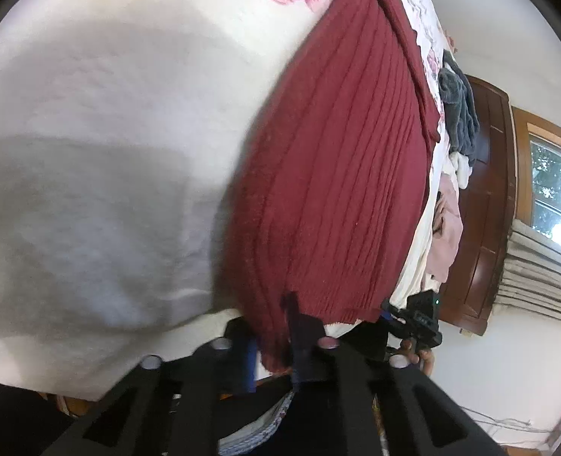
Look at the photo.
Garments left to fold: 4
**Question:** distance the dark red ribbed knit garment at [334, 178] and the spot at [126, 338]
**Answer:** ~14.7 centimeters

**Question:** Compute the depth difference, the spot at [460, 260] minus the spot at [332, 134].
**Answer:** ~88.0 centimeters

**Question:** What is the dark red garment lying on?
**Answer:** a bed with a floral sheet

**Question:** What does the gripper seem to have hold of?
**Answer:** dark red ribbed fabric

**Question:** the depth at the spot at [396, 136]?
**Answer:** ~22.4 centimeters

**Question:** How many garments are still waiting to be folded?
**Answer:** 4 garments

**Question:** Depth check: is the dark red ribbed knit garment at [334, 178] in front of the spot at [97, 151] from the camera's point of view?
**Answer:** No

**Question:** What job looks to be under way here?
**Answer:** A piece of clothing on a bed is being handled, perhaps to fold it.

